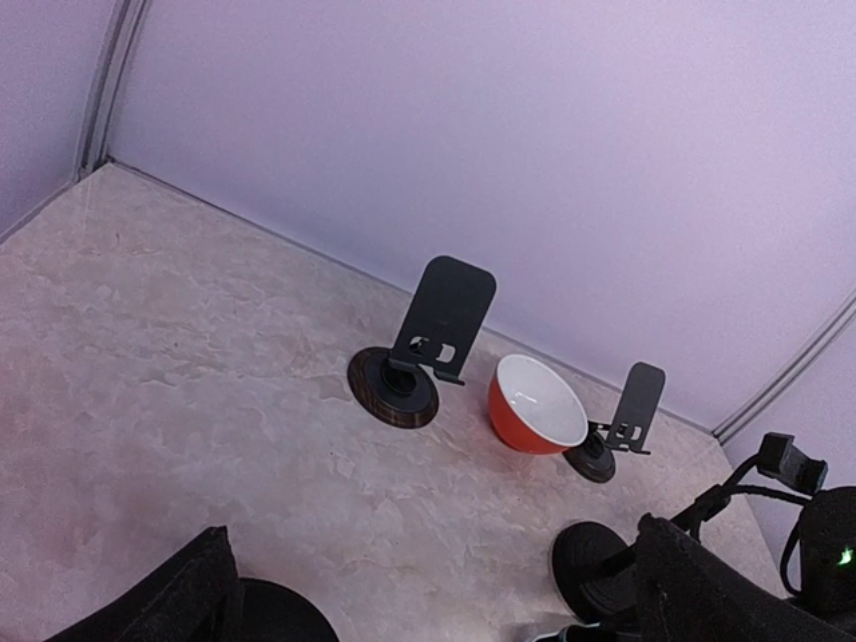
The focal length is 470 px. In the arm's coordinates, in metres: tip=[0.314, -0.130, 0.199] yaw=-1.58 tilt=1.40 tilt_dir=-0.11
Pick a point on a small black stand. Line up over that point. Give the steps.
Small black stand: at (391, 384)
Where the gripper would land: below the image
Offset right in the image ≈ 0.071 m
Offset up in the image ≈ 0.255 m
Image right, in the arm's axes = (cos(yaw), sin(yaw)) = (cos(-1.58), sin(-1.58)) = (-0.009, -1.000)
Image up, in the arm's axes = (-sin(yaw), cos(yaw)) = (1.000, -0.009)
Move = offset right * image right + offset up * image up = 0.071 * (-0.009, -1.000) + 0.255 * (1.000, -0.009) = (0.254, -0.073) m
Goal = tip + move = (0.314, -0.130) + (0.254, -0.073) = (0.568, -0.203) m
Distance to move = sqrt(0.254^2 + (-0.073)^2) = 0.264 m
Lined up before the move (within 0.02 m)? 0.264 >= 0.02, so no
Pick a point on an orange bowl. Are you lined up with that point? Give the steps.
Orange bowl: at (549, 413)
Where the gripper would land: below the image
Offset right in the image ≈ 0.247 m
Offset up in the image ≈ 0.279 m
Image right, in the arm's axes = (cos(yaw), sin(yaw)) = (cos(-1.58), sin(-1.58)) = (-0.009, -1.000)
Image up, in the arm's axes = (-sin(yaw), cos(yaw)) = (1.000, -0.009)
Move = offset right * image right + offset up * image up = 0.247 * (-0.009, -1.000) + 0.279 * (1.000, -0.009) = (0.277, -0.250) m
Goal = tip + move = (0.314, -0.130) + (0.277, -0.250) = (0.591, -0.380) m
Distance to move = sqrt(0.277^2 + (-0.250)^2) = 0.373 m
Lined up (within 0.02 m)? 0.373 >= 0.02, so no
